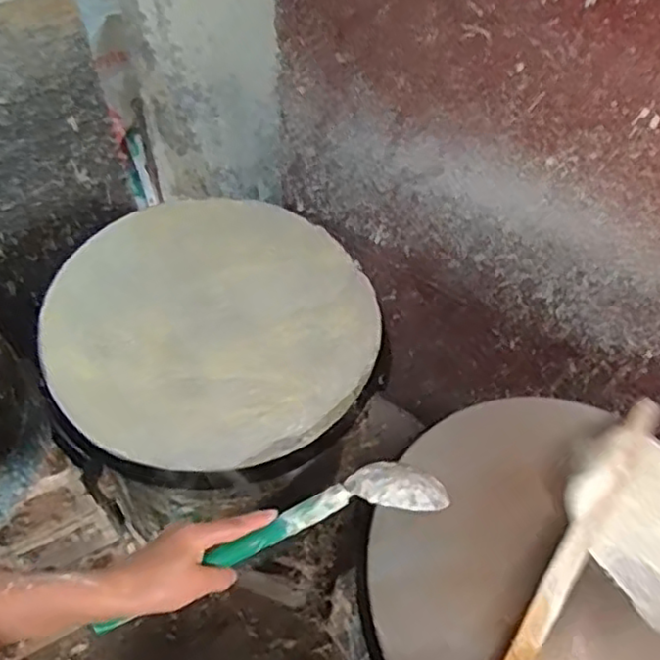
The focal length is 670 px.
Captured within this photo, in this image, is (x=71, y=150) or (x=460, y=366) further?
(x=460, y=366)

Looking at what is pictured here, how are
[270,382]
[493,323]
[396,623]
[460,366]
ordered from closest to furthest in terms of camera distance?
1. [396,623]
2. [270,382]
3. [493,323]
4. [460,366]

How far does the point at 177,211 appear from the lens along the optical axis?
0.875 meters

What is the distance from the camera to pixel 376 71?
95.6 cm

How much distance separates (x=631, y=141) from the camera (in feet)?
2.689

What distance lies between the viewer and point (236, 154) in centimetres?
127.7

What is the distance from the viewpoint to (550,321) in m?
1.142

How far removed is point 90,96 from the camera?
1206 mm

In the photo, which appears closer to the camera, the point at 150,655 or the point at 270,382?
the point at 270,382

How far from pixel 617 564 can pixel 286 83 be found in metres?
0.828

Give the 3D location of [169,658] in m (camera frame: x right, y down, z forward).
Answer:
(-0.319, 0.655, 1.336)

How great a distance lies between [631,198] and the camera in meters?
0.876

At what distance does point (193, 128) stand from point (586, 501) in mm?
1002

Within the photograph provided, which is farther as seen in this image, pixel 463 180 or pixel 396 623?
pixel 463 180

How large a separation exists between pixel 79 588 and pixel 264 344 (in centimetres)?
33.5

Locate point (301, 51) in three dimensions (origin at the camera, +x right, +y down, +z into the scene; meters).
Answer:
(-0.043, -0.418, 1.006)

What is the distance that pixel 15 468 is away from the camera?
3.300 feet

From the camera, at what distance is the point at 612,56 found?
759 millimetres

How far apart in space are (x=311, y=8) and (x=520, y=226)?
0.437 meters

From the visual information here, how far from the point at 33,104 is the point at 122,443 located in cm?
73.8

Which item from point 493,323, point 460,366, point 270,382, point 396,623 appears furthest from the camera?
point 460,366

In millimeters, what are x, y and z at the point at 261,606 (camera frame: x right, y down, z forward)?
(-141, 574, 1391)

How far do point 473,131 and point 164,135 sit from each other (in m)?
0.710
